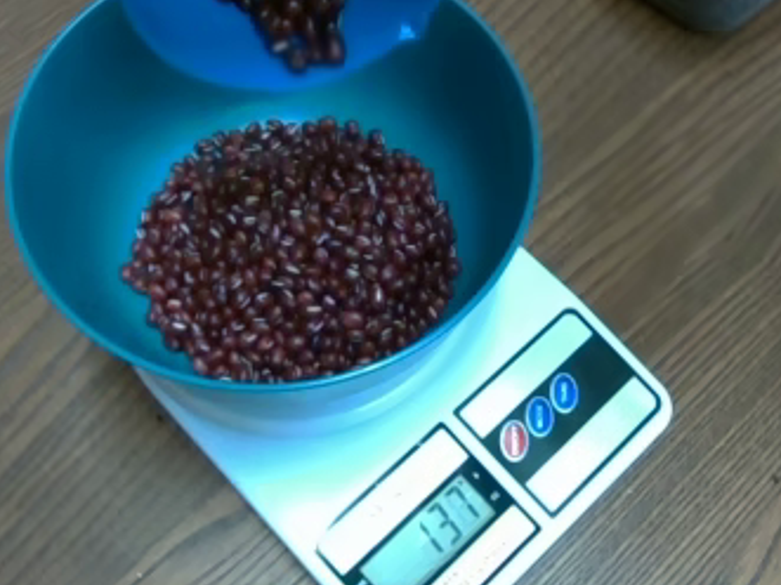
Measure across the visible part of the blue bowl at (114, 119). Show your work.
True span ≈ 16.2 cm
Opposite edges: (8, 192), (534, 195)
Span in the image = √((534 − 8)² + (195 − 192)²) = 526 px
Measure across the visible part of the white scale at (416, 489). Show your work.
True span ≈ 15.2 cm
Opposite edges: (274, 531), (546, 270)
Span in the image = √((546 − 274)² + (531 − 270)²) = 377 px
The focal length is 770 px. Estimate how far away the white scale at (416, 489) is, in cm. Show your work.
Distance = focal length × true span ÷ span in the image = 770 × 15.2 ÷ 377 = 31.0 cm
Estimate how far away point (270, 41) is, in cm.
21.1
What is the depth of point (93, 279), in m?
0.263
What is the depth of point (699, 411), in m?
0.326
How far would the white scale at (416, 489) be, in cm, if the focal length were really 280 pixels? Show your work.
Distance = focal length × true span ÷ span in the image = 280 × 15.2 ÷ 377 = 11.3 cm
